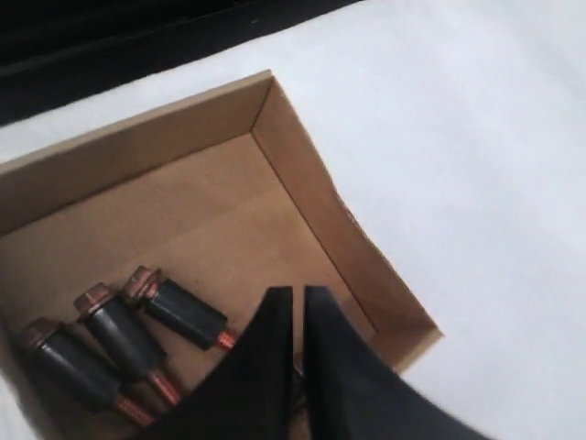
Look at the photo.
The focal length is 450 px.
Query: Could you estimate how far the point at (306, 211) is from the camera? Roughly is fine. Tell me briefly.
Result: It's about 25 centimeters away.
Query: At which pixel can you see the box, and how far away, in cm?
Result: (302, 182), 24 centimeters
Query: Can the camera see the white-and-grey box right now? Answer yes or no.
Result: no
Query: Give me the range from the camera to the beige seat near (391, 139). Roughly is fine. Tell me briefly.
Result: No beige seat in view, so I can't say.
